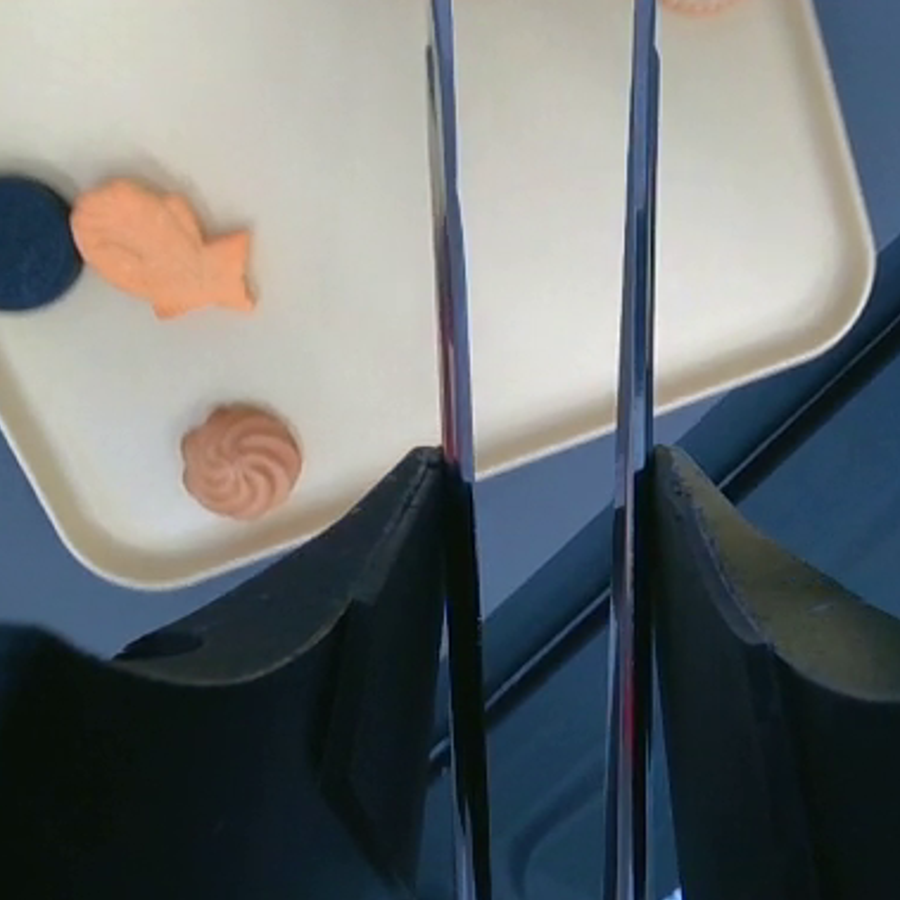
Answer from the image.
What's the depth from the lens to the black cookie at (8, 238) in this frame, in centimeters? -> 30.4 cm
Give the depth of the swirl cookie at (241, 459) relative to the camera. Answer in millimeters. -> 330 mm
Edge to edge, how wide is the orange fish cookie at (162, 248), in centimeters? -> 3.7 cm
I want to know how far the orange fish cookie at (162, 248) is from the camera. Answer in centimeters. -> 30.5 cm
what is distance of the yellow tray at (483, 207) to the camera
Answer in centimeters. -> 32.6 cm
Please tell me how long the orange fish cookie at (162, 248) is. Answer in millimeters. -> 64 mm
